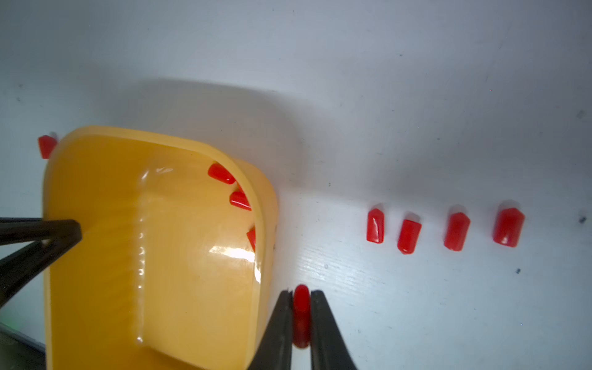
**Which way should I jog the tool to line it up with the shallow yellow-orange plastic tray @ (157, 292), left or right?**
Left

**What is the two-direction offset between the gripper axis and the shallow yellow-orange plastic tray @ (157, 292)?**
Left by 0.143 m, down by 0.100 m

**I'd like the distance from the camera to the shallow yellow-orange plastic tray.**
0.213 m

